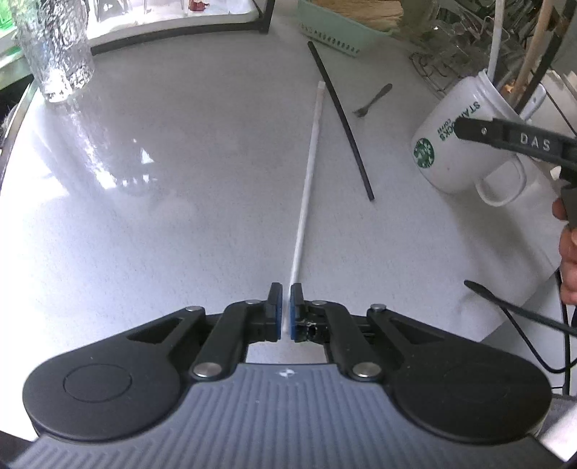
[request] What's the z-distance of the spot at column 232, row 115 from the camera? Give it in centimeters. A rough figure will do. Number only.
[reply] 23
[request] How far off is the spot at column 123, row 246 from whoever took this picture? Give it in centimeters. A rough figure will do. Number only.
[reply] 17
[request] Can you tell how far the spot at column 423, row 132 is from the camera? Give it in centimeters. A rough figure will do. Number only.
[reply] 24
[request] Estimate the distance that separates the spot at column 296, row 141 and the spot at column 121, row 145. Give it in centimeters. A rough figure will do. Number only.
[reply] 15
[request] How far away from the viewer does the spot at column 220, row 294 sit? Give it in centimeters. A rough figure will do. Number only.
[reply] 17
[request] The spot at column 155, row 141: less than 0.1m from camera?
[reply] nope
